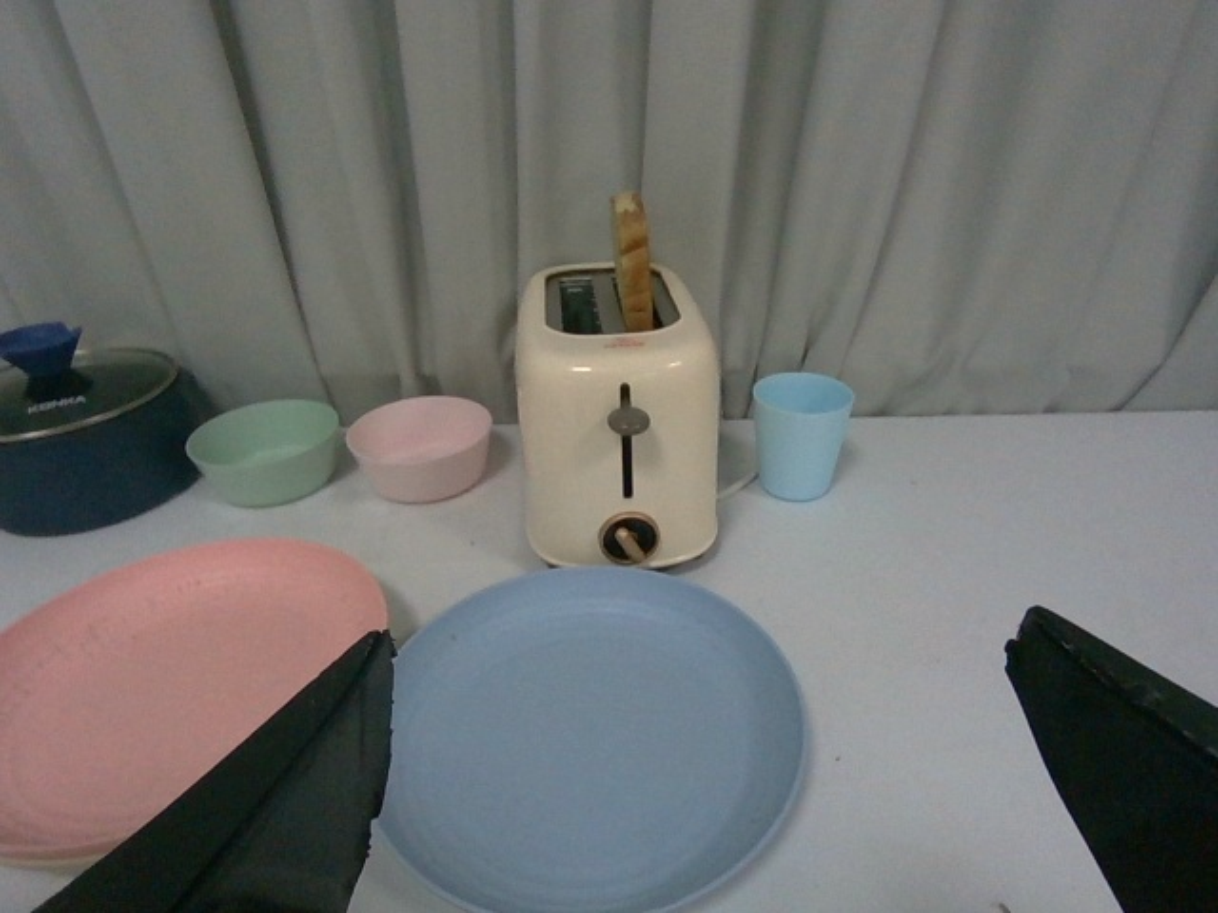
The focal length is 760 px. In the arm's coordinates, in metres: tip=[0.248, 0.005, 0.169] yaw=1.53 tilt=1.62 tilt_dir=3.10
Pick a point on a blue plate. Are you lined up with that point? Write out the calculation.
Blue plate: pixel (602, 731)
Going straight down, the gripper lands: below the image
Gap right in the image ≈ -0.020 m
Gap up in the image ≈ 0.216 m
Image right, in the arm's axes = (cos(yaw), sin(yaw)) = (cos(1.53), sin(1.53)) = (0.041, 0.999)
Image up, in the arm's axes = (-sin(yaw), cos(yaw)) = (-0.999, 0.041)
Move = gap right · image right + gap up · image up = -0.020 · (0.041, 0.999) + 0.216 · (-0.999, 0.041) = (-0.217, -0.011) m
Target = tip + move = (0.248, 0.005) + (-0.217, -0.011) = (0.031, -0.006) m
Distance to move = √((-0.217)² + (-0.011)²) = 0.217 m
Lined up (within 0.02 m)? 0.217 ≥ 0.02, so no
